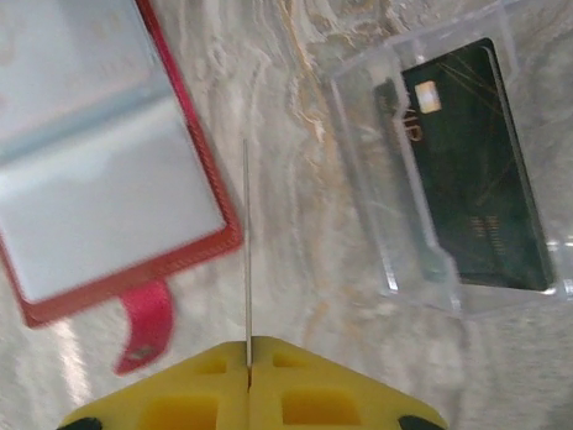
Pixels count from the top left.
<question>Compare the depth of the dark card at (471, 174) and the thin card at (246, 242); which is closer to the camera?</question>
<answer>dark card</answer>
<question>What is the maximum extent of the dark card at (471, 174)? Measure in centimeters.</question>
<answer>8.3</answer>
